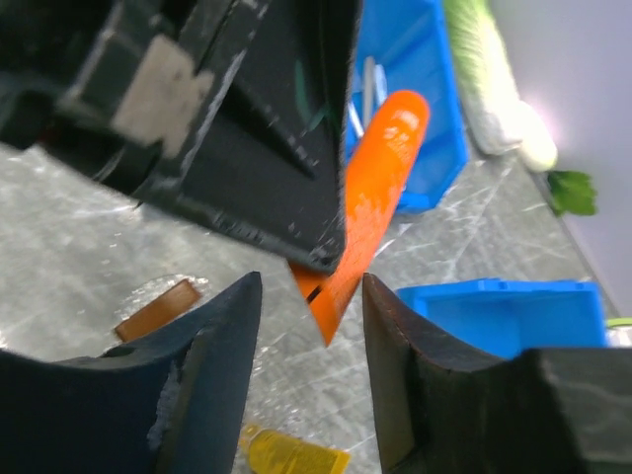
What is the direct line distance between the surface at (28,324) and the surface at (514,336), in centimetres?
55.4 centimetres

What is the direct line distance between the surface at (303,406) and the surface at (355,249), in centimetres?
29.6 centimetres

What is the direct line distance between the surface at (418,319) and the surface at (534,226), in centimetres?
60.9 centimetres

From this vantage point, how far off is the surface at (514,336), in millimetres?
536 millimetres

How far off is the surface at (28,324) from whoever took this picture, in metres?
0.298 metres

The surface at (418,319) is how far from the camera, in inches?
3.8 inches

